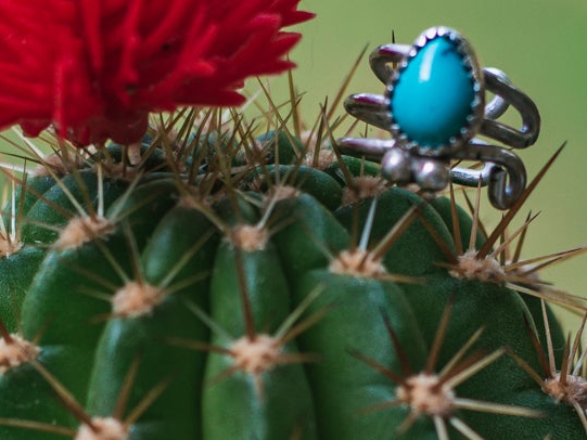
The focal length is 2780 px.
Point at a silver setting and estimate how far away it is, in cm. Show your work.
Location: (460, 147)
Edges: (349, 93), (527, 176)
Span in pixels = √((527 - 349)² + (176 - 93)²) = 196 px
Physical span ≈ 2.1 cm
Depth = focal length × physical span / span in pixels = 2780 × 2.1 / 196 = 29.8 cm
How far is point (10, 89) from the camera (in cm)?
28.4
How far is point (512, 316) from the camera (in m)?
0.29
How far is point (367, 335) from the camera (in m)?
0.28
